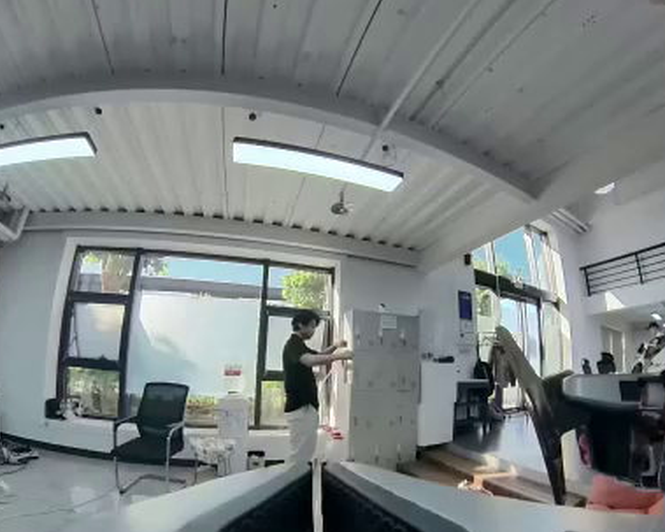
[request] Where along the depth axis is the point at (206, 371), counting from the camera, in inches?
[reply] 110.3 inches
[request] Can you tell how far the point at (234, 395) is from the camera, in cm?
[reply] 232.6 centimetres
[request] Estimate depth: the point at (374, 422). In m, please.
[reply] 2.507 metres
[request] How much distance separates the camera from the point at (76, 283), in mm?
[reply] 2606 millimetres
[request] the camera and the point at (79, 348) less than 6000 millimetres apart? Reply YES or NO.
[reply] YES
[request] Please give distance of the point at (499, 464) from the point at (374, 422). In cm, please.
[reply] 138.3 centimetres
